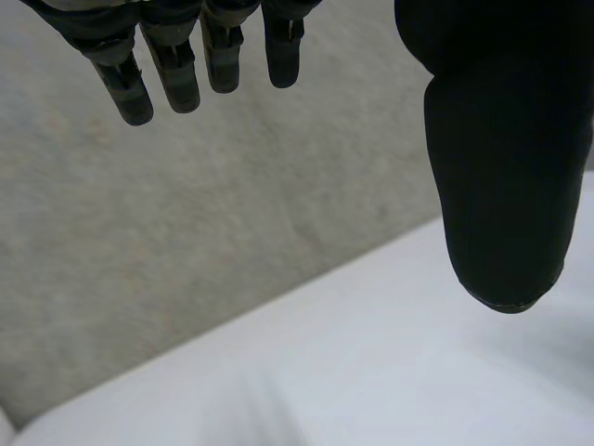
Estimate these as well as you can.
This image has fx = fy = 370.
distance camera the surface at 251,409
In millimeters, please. 457 millimeters
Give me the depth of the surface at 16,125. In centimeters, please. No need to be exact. 56 centimeters
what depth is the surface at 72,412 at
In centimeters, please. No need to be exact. 59 centimeters
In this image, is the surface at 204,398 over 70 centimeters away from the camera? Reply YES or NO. NO
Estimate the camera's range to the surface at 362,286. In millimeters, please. 663 millimeters
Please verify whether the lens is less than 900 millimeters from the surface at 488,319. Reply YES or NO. YES
